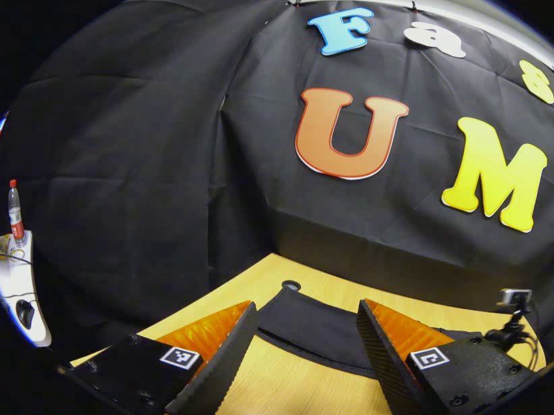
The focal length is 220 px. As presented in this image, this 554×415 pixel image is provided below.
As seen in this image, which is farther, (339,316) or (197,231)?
(197,231)

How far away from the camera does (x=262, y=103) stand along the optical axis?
2.210 feet

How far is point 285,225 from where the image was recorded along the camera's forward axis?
70.7cm

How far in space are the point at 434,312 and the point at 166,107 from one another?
1161 millimetres

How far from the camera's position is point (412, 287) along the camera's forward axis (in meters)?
0.564

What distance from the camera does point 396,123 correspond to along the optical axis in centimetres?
51.6

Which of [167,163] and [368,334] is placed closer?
[368,334]

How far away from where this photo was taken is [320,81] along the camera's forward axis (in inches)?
23.52

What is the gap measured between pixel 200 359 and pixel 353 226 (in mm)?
602

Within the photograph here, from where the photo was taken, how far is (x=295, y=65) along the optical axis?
0.627 metres

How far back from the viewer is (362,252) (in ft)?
2.004

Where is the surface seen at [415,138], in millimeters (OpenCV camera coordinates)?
(387, -236, 499)

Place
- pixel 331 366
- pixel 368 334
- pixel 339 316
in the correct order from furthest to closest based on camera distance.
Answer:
pixel 339 316
pixel 331 366
pixel 368 334

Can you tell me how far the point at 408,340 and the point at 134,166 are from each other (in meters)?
0.709

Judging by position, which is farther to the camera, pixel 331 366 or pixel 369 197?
pixel 369 197

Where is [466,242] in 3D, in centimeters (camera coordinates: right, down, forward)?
(54.1, 11.0, 44.0)

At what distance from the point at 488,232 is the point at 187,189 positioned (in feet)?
3.217

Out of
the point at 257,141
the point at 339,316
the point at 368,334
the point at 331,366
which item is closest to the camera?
the point at 368,334

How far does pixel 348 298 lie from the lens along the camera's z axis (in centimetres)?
59.6

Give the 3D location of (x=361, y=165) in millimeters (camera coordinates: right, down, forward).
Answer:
(240, -142, 580)

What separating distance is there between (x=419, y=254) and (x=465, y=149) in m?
0.389

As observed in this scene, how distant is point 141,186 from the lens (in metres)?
0.571

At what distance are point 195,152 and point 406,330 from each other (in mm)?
755
